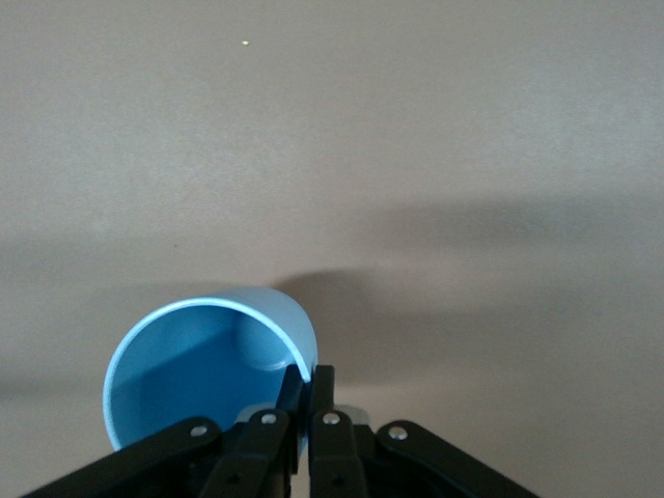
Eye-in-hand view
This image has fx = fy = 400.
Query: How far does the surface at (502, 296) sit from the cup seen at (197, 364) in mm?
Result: About 190 mm.
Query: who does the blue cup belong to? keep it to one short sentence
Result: i can't tell who owns the cup from the photo.
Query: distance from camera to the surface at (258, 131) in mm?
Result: About 247 mm.
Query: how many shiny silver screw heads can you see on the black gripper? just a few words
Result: four screw heads
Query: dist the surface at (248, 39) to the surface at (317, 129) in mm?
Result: About 67 mm.
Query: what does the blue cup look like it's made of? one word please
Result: plastic
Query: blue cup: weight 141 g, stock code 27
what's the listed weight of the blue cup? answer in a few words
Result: 141 g
